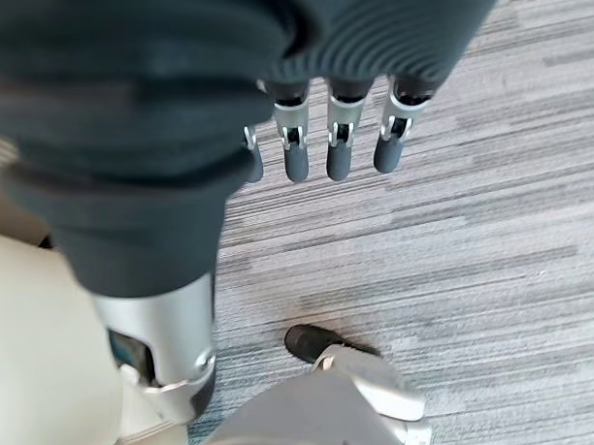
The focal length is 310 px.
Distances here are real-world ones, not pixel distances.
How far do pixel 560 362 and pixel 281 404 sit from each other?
1.906 feet

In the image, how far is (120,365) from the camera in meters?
0.090

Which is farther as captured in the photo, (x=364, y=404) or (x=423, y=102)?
(x=364, y=404)

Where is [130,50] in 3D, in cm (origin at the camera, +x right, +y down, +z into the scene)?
(-2.1, -2.1, 3.8)

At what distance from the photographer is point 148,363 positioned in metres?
0.083

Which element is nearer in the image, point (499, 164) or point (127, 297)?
point (127, 297)

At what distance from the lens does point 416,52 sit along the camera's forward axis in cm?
7.0

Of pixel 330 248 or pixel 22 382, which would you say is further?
pixel 330 248

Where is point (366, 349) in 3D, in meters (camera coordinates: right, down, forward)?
(0.126, 0.233, 0.556)

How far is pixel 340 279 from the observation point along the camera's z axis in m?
0.598

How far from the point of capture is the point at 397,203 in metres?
0.632

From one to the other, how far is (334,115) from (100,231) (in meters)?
0.119

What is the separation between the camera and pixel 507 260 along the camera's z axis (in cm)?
57.9

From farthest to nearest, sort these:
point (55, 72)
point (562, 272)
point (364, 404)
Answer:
point (562, 272) > point (364, 404) > point (55, 72)

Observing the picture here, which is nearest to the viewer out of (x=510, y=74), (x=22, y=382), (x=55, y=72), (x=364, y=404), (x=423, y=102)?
(x=55, y=72)

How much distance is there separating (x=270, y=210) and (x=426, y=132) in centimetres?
36.9

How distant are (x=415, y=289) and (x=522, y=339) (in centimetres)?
18.6

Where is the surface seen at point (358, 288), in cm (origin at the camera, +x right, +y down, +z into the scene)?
(11.8, 12.8, 58.9)

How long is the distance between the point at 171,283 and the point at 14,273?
317 mm

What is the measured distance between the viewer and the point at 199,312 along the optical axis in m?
0.079

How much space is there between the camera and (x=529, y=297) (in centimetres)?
55.7

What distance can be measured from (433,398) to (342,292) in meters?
0.231

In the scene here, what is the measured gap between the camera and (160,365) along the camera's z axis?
0.280 ft
